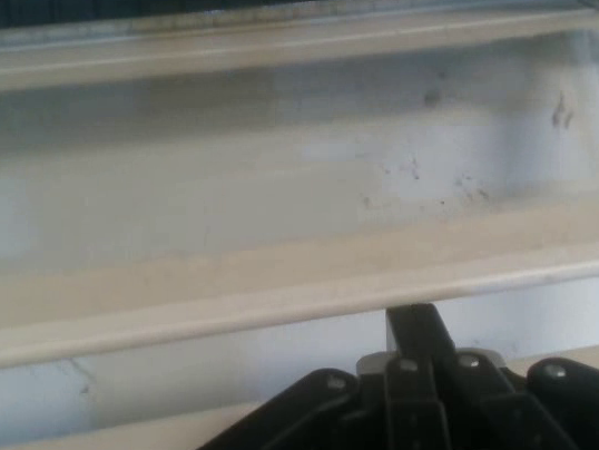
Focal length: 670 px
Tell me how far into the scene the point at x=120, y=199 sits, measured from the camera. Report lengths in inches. 14.5 in.
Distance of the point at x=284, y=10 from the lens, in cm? 36.6 cm.
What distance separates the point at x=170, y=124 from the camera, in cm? 38.7 cm.
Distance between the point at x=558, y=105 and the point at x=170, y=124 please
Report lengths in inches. 9.0 in.
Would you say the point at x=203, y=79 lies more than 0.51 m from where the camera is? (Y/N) N.
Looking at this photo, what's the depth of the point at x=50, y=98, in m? 0.388 m.
